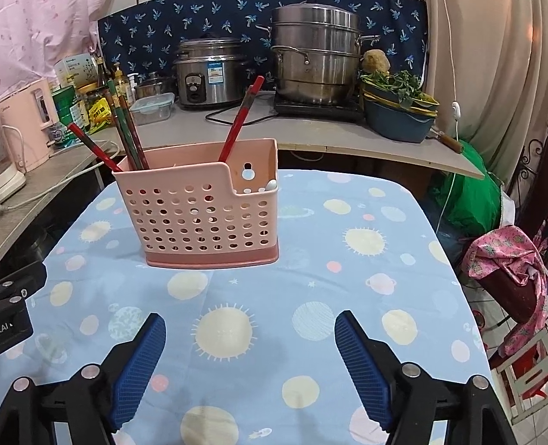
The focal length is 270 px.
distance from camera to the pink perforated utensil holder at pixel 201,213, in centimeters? 29.0 cm
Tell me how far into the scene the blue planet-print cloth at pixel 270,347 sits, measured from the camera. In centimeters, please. 25.1 cm
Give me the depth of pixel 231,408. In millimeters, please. 199 mm
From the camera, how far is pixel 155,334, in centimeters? 8.9 cm
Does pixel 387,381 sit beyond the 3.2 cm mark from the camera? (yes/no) yes
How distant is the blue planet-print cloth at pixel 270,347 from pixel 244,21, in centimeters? 113.4 cm
